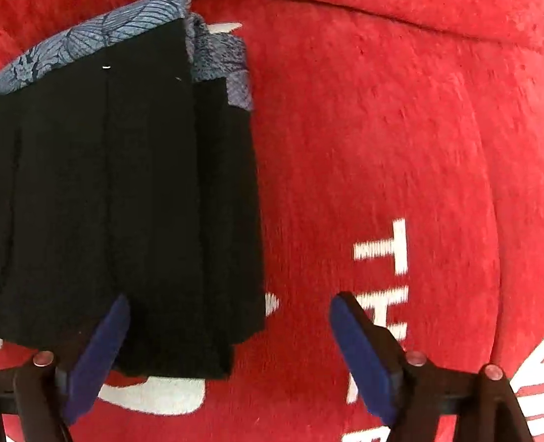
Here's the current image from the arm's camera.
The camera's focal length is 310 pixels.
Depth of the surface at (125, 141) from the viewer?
about 0.128 meters
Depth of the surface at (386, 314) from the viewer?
about 0.131 meters
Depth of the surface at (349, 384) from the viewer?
about 0.129 meters
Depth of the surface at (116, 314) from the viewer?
about 0.100 meters
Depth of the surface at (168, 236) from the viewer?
about 0.121 meters
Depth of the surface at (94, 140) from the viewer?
about 0.130 meters
